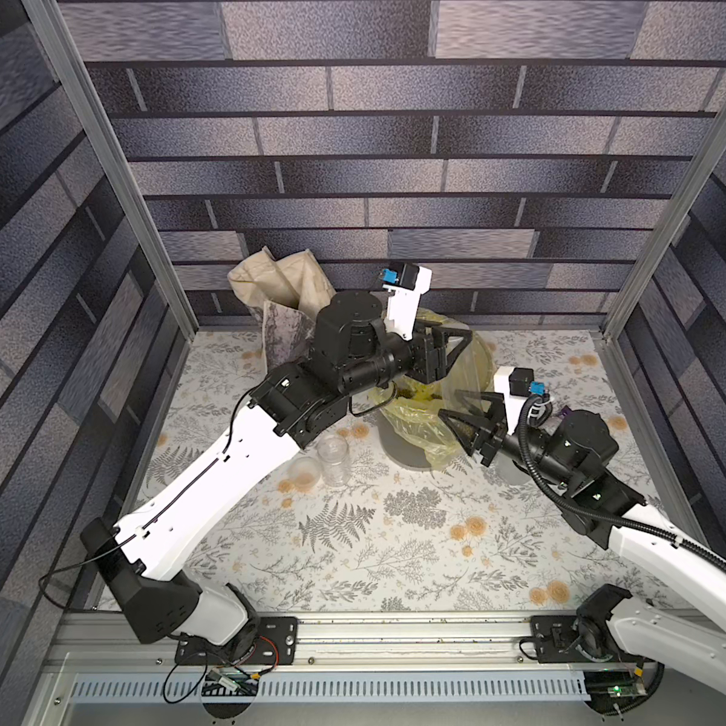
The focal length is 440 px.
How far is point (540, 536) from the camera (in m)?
0.873
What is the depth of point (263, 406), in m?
0.458
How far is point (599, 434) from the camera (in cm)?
54.5
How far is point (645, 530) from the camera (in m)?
0.509
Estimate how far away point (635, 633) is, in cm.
60.5
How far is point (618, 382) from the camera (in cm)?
114.1
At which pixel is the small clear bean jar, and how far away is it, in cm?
(337, 469), 93.9 cm
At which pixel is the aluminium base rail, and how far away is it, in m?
(601, 631), 0.655 m
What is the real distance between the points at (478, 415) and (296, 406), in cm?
34.9
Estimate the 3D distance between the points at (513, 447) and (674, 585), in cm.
23.4
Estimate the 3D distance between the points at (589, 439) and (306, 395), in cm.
34.9
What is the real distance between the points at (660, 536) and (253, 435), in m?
0.477
